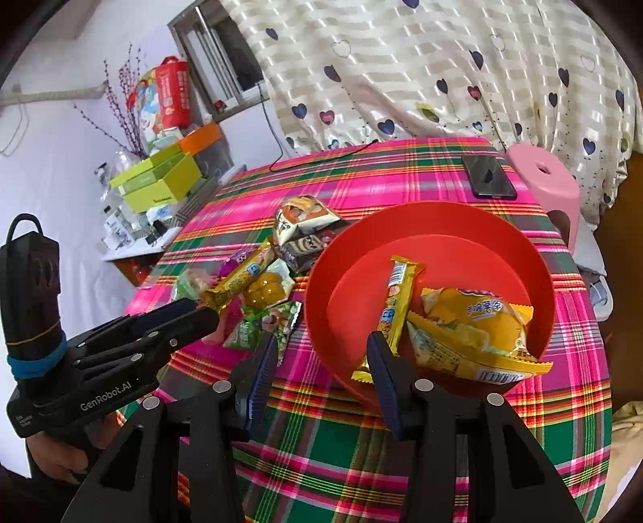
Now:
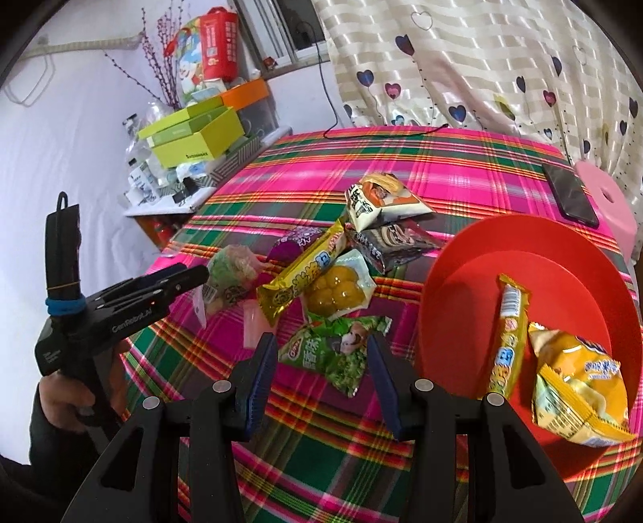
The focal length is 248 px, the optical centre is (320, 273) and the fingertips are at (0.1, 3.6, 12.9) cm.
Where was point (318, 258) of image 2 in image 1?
[249, 268]
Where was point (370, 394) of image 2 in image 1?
[292, 362]
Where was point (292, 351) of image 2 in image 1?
[233, 336]
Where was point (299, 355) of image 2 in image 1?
[237, 337]
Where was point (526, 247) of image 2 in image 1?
[422, 230]
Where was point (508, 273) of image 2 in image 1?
[401, 253]
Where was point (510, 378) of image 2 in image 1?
[393, 331]
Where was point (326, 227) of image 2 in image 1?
[259, 246]
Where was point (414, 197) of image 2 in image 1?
[326, 210]
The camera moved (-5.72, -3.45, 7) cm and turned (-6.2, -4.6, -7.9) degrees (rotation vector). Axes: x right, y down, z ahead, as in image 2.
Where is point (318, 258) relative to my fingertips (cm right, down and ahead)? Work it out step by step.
Same point in image 1: (249, 268)
Lens distortion: too large to triangulate
Estimated depth ≈ 22.4 cm
Right of the camera = (x − centre x) × depth / focal length = (318 − 320) × 22.4 / 248 = -0.2 cm
Down from the camera = (y − centre y) × depth / focal length = (258 − 273) × 22.4 / 248 = -1.4 cm
From the fingertips = (right, down, depth) − fingertips = (-0.2, -1.4, 22.4) − (0.1, 3.6, 12.9) = (-0.3, -5.0, 9.5) cm
Between the fingers? no
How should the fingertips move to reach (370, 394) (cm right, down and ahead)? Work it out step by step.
Same point in image 1: (292, 362)
Lens distortion: too large to triangulate
Estimated depth ≈ 17.1 cm
Right of the camera ≈ 3.8 cm
Down from the camera ≈ 9.3 cm
From the fingertips = (right, down, depth) − fingertips = (3.8, 9.3, 17.1) − (0.1, 3.6, 12.9) = (3.7, 5.7, 4.2) cm
Between the fingers? no
